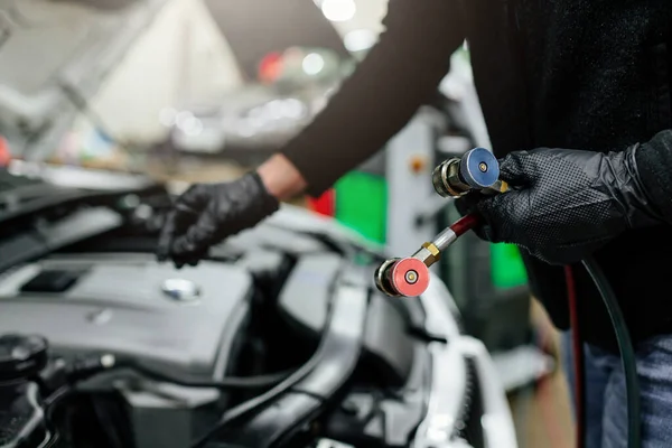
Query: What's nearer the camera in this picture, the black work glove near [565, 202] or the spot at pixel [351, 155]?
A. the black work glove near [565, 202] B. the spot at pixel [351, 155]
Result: A
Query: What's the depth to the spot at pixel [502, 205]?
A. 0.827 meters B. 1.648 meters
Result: A
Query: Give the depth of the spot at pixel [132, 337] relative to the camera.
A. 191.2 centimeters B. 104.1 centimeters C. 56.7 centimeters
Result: B
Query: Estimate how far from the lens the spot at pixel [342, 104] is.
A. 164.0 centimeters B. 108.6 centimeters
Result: B
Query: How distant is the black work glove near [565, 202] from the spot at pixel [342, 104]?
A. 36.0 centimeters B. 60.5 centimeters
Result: A
